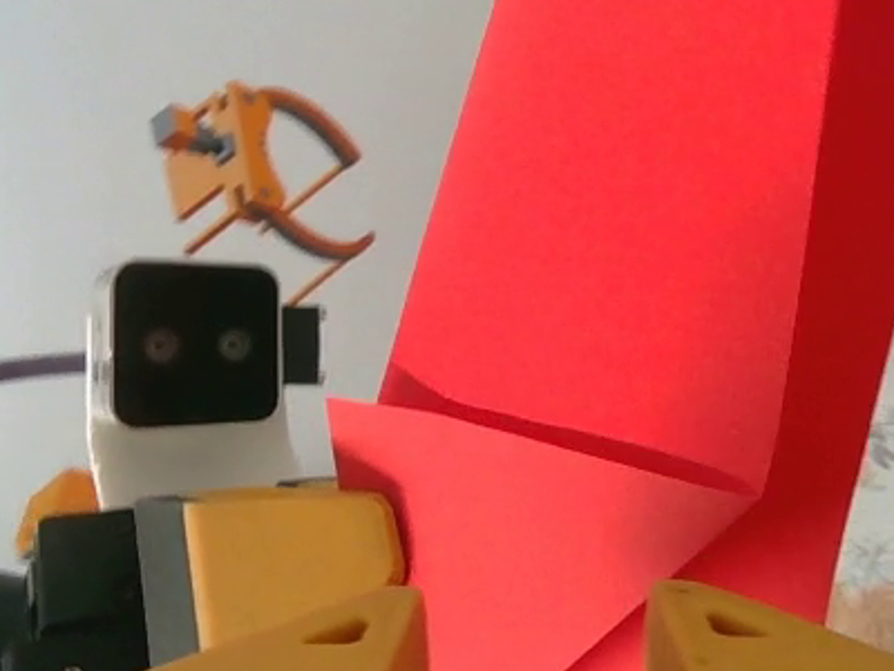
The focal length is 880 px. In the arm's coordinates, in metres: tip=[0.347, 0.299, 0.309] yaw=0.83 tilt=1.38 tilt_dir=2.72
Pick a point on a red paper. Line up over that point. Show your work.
Red paper: pixel (671, 240)
Where the gripper would land: right of the image
Offset right in the image ≈ 0.015 m (as if seen from straight overhead; perspective puts the point's pixel left of the landing spot)
Offset up in the image ≈ 0.053 m
Image right, in the arm's axes = (cos(yaw), sin(yaw)) = (cos(0.83), sin(0.83)) = (0.675, 0.738)
Image up, in the arm's axes = (-sin(yaw), cos(yaw)) = (-0.738, 0.675)
Move = offset right × image right + offset up × image up = 0.015 × (0.675, 0.738) + 0.053 × (-0.738, 0.675) = (-0.029, 0.047) m
Goal = tip + move = (0.347, 0.299) + (-0.029, 0.047) = (0.318, 0.346) m
Length of the move = √((-0.029)² + 0.047²) = 0.055 m
Lined up already (within 0.02 m)? 0.055 ≥ 0.02, so no
